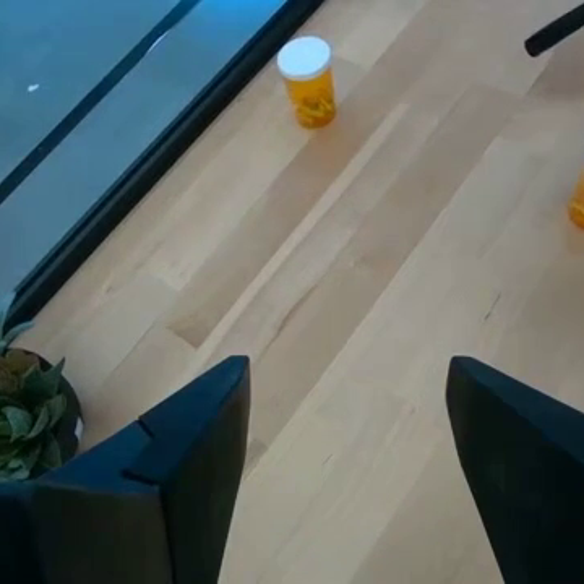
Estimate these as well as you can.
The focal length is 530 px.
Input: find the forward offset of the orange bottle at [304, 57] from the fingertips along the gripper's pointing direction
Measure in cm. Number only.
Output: 38.4
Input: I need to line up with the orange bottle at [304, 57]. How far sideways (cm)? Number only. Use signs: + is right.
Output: -0.8
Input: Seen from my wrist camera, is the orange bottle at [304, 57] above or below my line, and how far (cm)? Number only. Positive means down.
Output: -9.4
